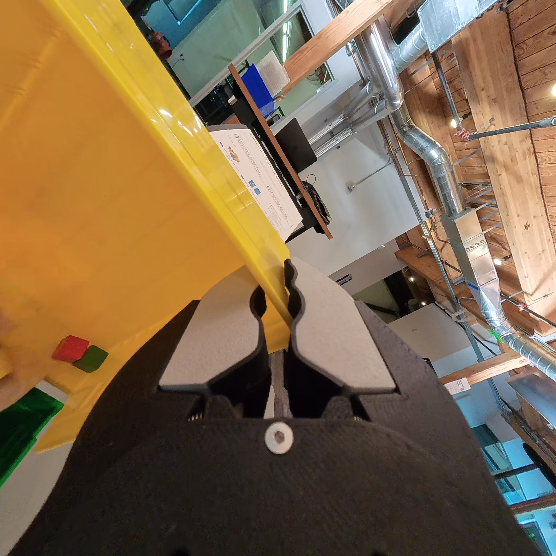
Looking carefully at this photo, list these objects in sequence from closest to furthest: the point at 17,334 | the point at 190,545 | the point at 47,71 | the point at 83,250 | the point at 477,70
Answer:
the point at 190,545, the point at 47,71, the point at 83,250, the point at 17,334, the point at 477,70

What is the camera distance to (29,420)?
24.9cm

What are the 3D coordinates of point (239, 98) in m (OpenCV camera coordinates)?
(-0.246, -1.147, 1.486)

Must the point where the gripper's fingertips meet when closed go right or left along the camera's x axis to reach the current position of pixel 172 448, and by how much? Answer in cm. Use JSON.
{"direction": "left", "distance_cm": 2.2}

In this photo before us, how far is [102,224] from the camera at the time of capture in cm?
17.9

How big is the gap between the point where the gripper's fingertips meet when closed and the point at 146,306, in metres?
0.159

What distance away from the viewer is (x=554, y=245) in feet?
9.344

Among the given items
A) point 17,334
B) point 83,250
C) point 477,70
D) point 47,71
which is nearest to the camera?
point 47,71

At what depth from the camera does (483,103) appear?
2.309 m

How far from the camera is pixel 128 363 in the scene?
6.9 centimetres

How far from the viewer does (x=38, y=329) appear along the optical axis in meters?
0.229

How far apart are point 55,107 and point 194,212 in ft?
0.297

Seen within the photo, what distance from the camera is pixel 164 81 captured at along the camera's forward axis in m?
0.109

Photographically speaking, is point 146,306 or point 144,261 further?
point 146,306

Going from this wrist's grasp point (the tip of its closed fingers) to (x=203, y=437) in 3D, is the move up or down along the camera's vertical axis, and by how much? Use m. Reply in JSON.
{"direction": "down", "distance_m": 0.044}

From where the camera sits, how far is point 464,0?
146.5cm

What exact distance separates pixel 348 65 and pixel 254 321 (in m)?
4.406

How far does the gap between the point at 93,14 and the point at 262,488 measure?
0.144 metres

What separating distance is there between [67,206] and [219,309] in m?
0.169

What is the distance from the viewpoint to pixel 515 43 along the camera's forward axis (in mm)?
2108

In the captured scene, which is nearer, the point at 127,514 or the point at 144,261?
the point at 127,514

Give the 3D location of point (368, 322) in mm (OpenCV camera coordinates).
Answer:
(33, 16, 84)

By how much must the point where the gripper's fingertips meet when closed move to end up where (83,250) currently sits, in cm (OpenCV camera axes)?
(-16.1, -1.3, 4.9)

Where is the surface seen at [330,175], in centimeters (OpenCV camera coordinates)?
(98.3, -189.9, 434.0)

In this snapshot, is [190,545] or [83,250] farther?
[83,250]

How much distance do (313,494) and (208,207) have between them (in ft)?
0.278

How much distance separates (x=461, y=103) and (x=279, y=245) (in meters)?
4.254
